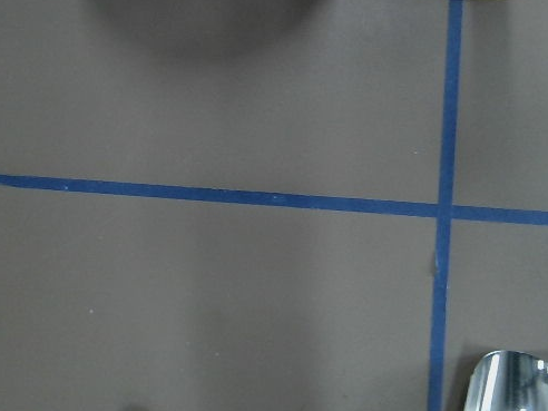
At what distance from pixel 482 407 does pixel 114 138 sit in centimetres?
33.5

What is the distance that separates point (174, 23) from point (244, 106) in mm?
88

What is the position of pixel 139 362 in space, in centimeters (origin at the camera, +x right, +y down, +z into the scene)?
(-10.3, 12.0, 40.1)

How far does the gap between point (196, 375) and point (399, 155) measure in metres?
0.225

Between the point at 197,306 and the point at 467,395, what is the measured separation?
0.677 feet

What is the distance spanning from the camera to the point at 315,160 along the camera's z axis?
389 mm

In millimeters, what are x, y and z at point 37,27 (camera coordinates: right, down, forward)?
(-194, -146, 415)

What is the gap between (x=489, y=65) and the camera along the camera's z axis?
377 millimetres

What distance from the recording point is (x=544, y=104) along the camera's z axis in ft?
1.221

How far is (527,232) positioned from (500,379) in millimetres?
105

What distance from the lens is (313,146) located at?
0.389 metres

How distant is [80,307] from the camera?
407 millimetres

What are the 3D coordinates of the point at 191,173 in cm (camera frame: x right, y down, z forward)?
(-6.4, -2.5, 39.9)

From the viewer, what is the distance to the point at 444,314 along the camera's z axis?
0.378 m

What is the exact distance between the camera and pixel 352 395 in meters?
0.384

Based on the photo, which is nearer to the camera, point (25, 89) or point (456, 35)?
point (456, 35)

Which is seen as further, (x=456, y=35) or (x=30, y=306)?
(x=30, y=306)

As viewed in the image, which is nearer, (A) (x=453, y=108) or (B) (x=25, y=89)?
(A) (x=453, y=108)

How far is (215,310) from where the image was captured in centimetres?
39.5

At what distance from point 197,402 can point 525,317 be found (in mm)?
248

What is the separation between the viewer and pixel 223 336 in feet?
1.294
